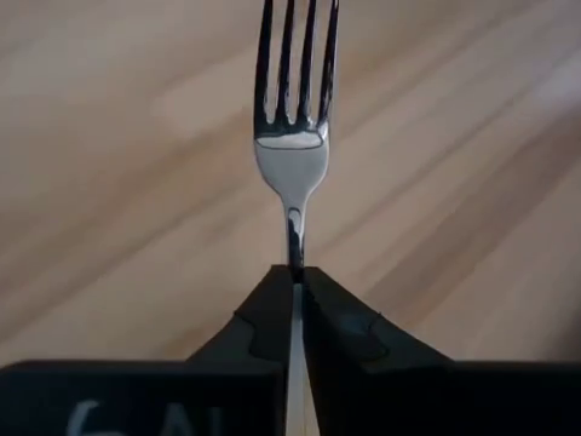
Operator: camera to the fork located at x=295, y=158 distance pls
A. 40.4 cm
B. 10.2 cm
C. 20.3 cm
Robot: B
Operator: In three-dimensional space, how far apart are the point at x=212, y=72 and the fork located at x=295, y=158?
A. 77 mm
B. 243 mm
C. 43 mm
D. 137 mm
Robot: A
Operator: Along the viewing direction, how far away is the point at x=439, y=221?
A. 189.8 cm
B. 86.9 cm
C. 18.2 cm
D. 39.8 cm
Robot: C
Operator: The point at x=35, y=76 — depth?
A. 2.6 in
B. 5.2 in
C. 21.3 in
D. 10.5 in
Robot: B
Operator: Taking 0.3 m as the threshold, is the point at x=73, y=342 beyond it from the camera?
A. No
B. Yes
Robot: A
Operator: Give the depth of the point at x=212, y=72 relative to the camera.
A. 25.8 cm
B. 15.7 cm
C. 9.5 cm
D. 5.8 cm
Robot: B
